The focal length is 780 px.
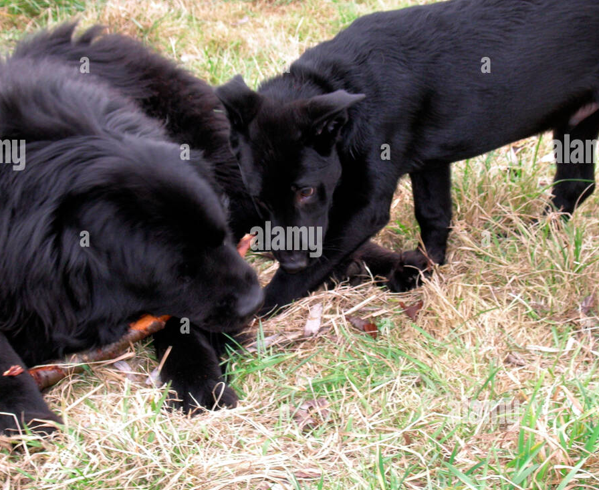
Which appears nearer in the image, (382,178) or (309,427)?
(309,427)

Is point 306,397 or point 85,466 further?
point 306,397

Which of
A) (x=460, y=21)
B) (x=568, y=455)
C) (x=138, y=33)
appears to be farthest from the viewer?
(x=138, y=33)

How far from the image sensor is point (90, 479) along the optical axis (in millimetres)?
2263

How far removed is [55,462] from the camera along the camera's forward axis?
234 cm

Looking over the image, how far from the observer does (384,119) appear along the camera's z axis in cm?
319

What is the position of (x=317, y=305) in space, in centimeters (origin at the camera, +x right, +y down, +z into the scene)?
(7, 25, 329)

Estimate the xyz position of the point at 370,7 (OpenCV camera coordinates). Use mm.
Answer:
(488, -1644, 5492)

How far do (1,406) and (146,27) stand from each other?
334 centimetres

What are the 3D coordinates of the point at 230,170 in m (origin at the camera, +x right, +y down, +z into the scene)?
(-0.32, -0.34, 3.62)

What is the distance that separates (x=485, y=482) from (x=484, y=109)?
1663mm

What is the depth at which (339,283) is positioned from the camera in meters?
3.46

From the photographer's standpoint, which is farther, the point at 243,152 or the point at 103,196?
the point at 243,152

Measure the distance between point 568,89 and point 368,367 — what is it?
1.45m

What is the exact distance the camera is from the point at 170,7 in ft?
18.0

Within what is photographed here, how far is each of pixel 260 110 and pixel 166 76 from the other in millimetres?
722

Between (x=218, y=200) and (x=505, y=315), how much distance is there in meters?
1.21

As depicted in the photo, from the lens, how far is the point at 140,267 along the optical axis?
2.47 metres

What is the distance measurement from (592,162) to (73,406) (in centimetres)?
258

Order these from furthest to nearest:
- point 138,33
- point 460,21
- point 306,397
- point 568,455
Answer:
point 138,33, point 460,21, point 306,397, point 568,455

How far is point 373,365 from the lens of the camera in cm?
285

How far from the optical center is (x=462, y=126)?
10.8 feet

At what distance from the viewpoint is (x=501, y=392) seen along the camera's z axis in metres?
2.64
